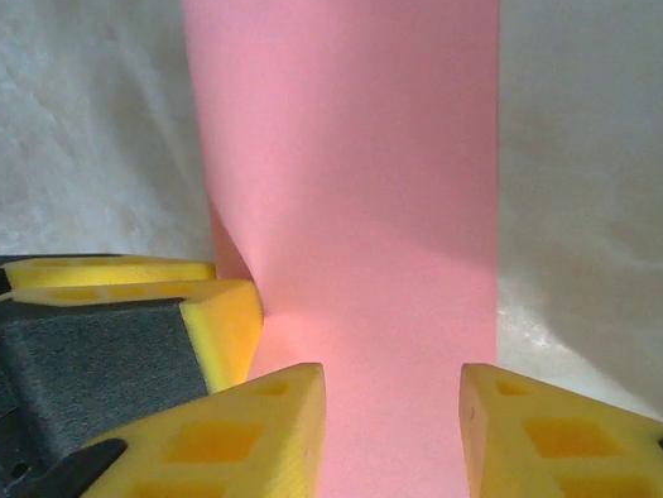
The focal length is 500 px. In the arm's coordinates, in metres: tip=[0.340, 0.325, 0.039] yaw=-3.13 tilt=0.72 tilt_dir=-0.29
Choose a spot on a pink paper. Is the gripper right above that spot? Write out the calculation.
Pink paper: pixel (346, 84)
Going straight down, the gripper lands at: (471, 329)
Offset right in the picture ≈ -0.036 m
Offset up in the picture ≈ 0.054 m
Picture right, in the arm's axes = (cos(yaw), sin(yaw)) = (cos(-3.13), sin(-3.13)) = (-1.000, -0.012)
Picture up, in the arm's axes = (-sin(yaw), cos(yaw)) = (0.012, -1.000)
Move = offset right · picture right + offset up · picture up = -0.036 · (-1.000, -0.012) + 0.054 · (0.012, -1.000) = (0.037, -0.054) m
New position = tip + move = (0.340, 0.325) + (0.037, -0.054) = (0.377, 0.271) m
Length of the move = √(0.037² + (-0.054)²) = 0.065 m
Lined up (within 0.02 m)? 0.065 ≥ 0.02, so no
